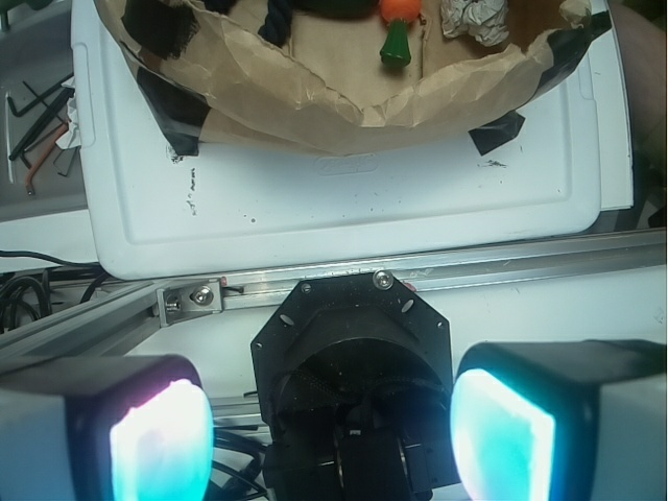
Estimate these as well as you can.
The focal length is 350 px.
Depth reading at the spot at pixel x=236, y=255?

The depth is 0.259 meters.

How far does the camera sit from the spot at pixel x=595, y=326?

0.260 meters or so.

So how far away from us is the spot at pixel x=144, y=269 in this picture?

0.258 meters.

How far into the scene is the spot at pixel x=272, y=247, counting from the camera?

Maybe 0.259 meters.

